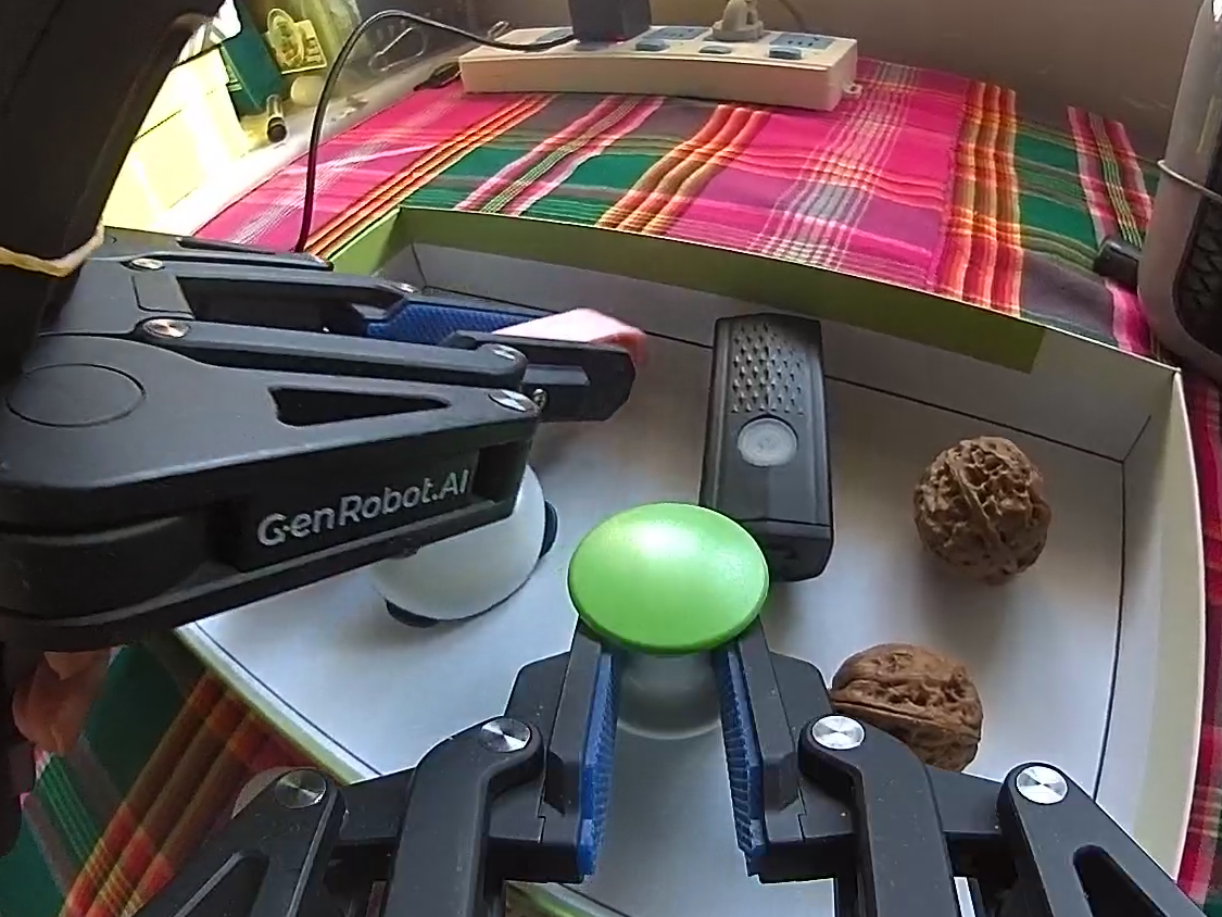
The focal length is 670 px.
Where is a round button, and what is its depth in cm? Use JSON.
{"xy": [764, 441], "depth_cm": 13.8}
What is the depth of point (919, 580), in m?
0.137
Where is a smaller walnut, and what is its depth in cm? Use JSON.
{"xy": [909, 692], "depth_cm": 9.8}
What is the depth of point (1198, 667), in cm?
8.0
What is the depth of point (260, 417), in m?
0.066
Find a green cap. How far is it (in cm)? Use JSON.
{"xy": [667, 579], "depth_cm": 10.6}
